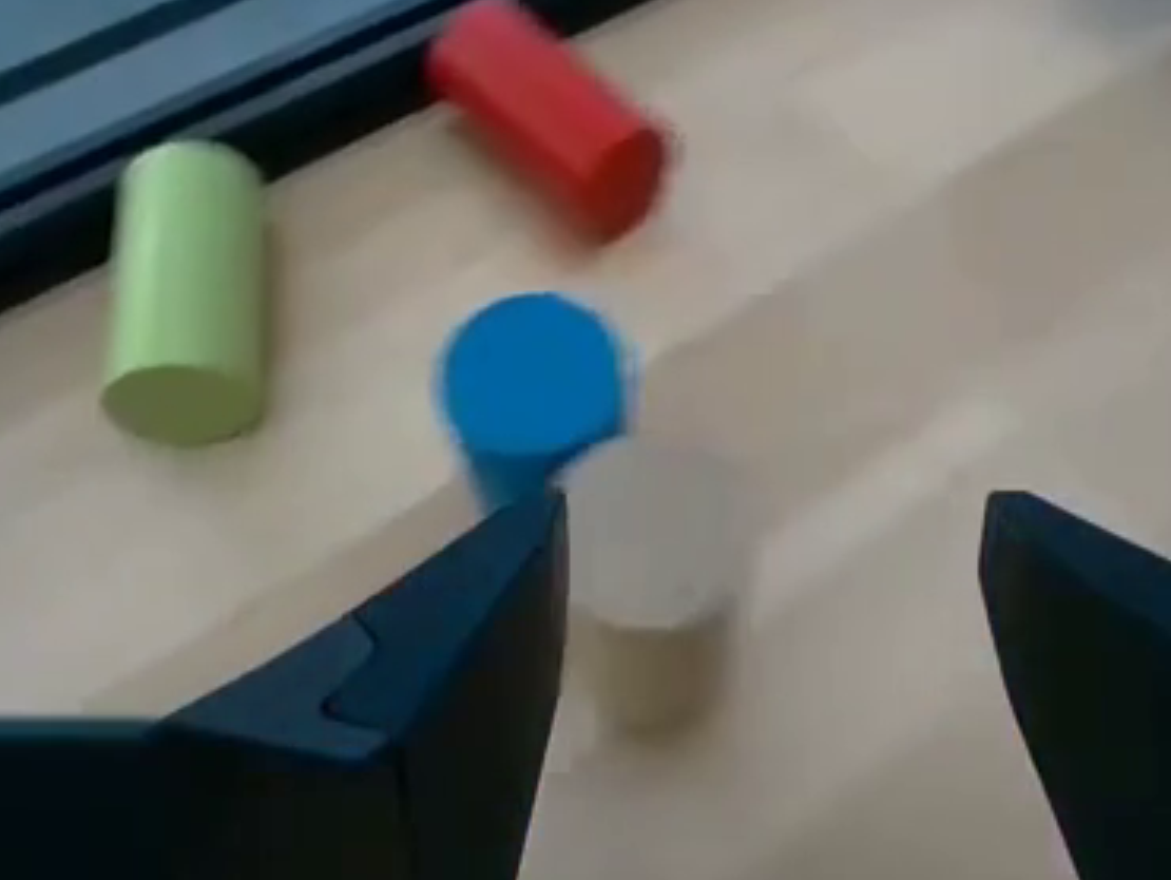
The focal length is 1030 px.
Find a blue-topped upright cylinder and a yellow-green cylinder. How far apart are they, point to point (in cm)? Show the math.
Blue-topped upright cylinder: pixel (542, 381), depth ≈ 15.7 cm
Yellow-green cylinder: pixel (188, 286), depth ≈ 20.6 cm
Gap across the image ≈ 7.9 cm
Depth gap = 20.6 - 15.7 = 4.9 cm
Straight-line distance = √(gap across the image² + depth gap²) = √(7.9² + 4.9²) = 9.3 cm
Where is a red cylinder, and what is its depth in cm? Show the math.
Pixel: (545, 112)
Opposite edges: (450, 19), (648, 210)
Apparent size = √((648 - 450)² + (210 - 19)²) = 275 px
True size ≈ 6.7 cm
Distance from the camera = focal length · true size / apparent size = 1030 · 6.7 / 275 = 25.1 cm
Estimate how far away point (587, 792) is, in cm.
17.9
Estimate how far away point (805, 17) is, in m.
0.289
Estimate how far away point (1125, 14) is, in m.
0.291
